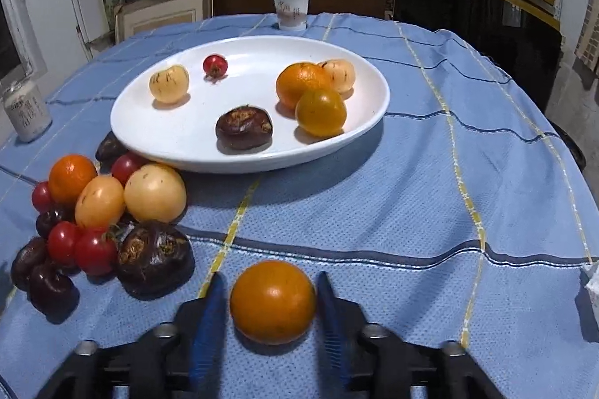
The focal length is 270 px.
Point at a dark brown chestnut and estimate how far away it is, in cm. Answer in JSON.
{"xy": [246, 127], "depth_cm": 18.3}
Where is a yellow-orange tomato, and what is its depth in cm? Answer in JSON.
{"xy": [319, 109], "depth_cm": 18.1}
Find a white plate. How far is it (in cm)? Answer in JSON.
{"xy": [176, 135], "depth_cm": 21.9}
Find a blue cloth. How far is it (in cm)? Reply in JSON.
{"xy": [381, 215], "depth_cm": 16.1}
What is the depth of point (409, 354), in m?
0.065
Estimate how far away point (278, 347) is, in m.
0.118
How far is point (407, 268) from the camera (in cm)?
13.6
